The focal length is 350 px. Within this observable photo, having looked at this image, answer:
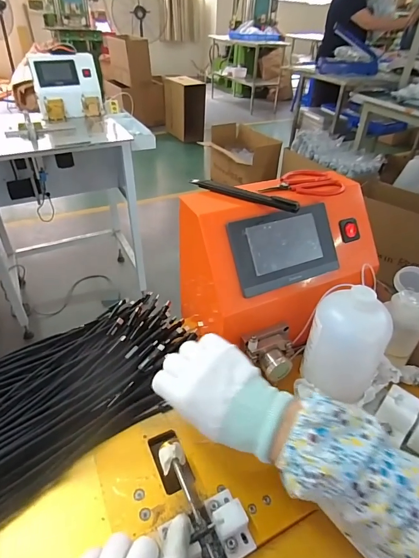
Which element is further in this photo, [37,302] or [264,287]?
[37,302]

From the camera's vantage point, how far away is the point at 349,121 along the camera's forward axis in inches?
96.60

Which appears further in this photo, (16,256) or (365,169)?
(365,169)

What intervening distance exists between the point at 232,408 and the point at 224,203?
216 millimetres

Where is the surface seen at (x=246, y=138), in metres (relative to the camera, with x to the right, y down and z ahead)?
(0.272, -1.047, 2.587)

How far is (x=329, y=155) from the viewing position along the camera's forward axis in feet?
6.350

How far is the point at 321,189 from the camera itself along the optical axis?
1.446ft

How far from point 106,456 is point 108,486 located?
29mm

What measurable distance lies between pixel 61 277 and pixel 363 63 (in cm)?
211.7

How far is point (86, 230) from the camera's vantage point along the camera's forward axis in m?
2.268

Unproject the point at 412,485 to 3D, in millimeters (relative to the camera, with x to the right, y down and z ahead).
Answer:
(145, 147, 257)

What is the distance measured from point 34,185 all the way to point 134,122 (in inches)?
16.87

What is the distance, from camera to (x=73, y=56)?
1.248 metres

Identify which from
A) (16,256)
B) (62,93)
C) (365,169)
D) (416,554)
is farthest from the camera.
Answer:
(365,169)

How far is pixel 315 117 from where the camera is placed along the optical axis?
2399mm

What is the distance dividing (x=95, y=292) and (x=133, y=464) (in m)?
1.424

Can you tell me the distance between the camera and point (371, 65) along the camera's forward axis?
6.978 ft

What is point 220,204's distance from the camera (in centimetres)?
39.4

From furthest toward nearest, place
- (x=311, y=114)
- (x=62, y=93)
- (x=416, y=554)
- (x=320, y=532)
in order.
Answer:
(x=311, y=114) > (x=62, y=93) > (x=320, y=532) > (x=416, y=554)

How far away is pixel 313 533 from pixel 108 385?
0.809ft

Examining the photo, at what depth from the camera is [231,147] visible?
2599mm

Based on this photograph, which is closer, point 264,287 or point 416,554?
point 416,554

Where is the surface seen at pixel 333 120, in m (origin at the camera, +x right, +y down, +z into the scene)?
(0.759, -0.974, 2.119)
